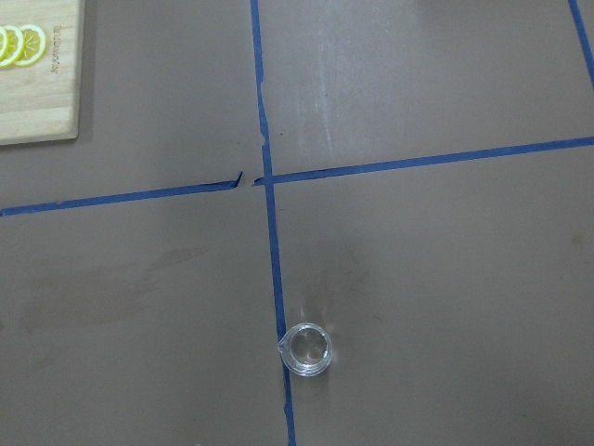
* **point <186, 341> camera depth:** 19 inches
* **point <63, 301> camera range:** 20 inches
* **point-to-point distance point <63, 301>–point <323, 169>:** 13 inches
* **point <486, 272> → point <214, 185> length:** 13 inches
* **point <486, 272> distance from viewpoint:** 19 inches
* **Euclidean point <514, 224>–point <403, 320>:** 7 inches
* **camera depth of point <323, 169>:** 20 inches
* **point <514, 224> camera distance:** 19 inches
